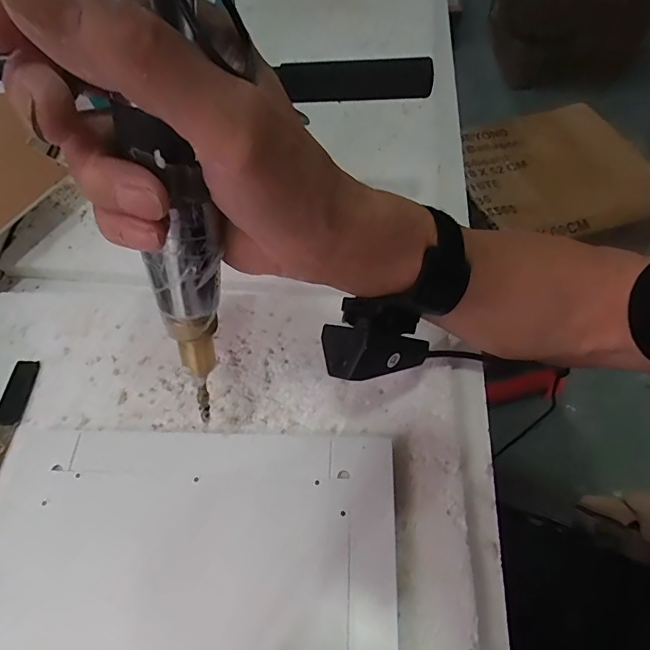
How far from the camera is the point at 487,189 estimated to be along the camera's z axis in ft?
2.343

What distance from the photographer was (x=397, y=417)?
329 mm

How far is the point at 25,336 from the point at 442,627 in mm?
371

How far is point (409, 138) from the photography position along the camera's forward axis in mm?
473

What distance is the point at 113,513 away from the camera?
0.293 metres

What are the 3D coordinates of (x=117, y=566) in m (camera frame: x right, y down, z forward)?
(-0.125, 0.146, 0.277)

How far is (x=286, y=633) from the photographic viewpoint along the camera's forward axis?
0.258 m

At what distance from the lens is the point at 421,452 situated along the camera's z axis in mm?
318

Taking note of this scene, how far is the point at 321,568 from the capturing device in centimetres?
27.3

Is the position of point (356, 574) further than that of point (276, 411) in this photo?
No

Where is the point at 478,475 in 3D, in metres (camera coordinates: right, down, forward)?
(0.106, 0.104, 0.320)

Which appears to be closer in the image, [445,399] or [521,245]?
[521,245]

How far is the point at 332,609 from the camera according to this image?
263 mm

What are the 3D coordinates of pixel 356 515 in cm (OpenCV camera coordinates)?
(1.9, 11.8, 28.5)

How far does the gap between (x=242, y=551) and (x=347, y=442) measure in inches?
3.62

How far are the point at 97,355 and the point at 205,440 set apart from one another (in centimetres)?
12.4

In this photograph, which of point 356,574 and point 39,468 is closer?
point 356,574

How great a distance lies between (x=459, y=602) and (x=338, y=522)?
0.084 meters

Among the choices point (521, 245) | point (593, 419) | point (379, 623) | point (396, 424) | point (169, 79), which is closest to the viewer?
point (169, 79)

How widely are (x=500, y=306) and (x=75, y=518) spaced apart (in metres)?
0.300

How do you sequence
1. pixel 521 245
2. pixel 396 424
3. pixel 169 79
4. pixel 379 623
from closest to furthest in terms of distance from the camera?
pixel 169 79
pixel 379 623
pixel 521 245
pixel 396 424

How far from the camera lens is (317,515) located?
285 mm

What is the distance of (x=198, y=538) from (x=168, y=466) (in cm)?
5.1
